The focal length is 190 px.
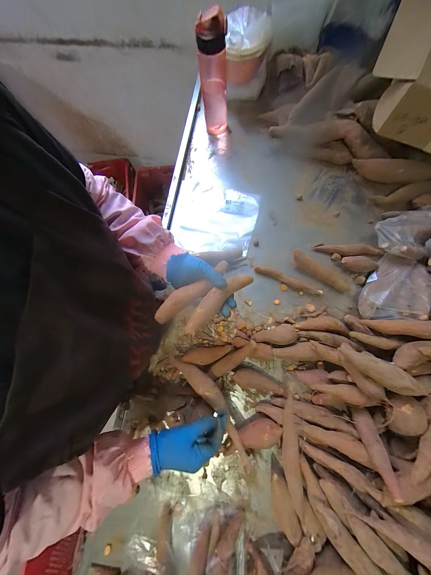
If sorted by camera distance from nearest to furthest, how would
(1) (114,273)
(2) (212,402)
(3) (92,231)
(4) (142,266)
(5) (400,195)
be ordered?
(3) (92,231), (1) (114,273), (4) (142,266), (2) (212,402), (5) (400,195)

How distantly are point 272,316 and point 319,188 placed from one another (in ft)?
1.479

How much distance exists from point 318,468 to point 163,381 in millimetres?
370

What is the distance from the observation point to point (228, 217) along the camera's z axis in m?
0.539

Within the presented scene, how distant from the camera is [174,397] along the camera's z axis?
0.440m

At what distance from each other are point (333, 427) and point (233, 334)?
272 mm

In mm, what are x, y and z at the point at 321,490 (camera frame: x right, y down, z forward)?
(200, 382, 353)

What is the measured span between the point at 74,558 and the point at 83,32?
2.492 metres

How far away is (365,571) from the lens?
298 millimetres

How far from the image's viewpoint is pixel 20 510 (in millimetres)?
226

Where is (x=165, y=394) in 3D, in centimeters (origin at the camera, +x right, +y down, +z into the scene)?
(-11.9, 25.1, 44.1)

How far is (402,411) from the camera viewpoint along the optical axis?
32.8 cm

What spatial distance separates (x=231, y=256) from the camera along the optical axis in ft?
1.658

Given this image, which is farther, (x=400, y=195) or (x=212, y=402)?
(x=400, y=195)

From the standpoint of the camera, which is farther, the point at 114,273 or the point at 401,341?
the point at 401,341

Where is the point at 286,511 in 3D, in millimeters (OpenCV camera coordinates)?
(137, 434, 364)

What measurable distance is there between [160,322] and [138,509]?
16.63 inches

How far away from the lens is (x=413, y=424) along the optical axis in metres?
0.319

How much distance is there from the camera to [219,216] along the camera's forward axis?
0.541m

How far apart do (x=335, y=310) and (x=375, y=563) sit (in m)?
0.421

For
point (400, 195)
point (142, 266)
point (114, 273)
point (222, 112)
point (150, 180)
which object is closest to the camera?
point (114, 273)

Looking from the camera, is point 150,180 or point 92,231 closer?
point 92,231

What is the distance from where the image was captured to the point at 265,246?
52.6cm
